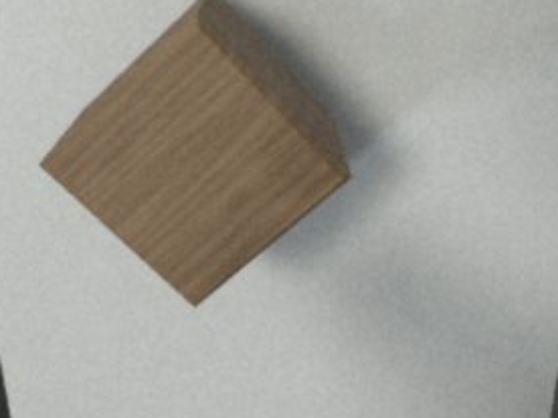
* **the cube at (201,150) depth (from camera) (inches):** 5.7
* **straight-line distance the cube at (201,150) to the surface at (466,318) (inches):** 3.8
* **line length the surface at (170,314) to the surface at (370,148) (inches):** 2.7
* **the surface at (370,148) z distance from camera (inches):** 7.5
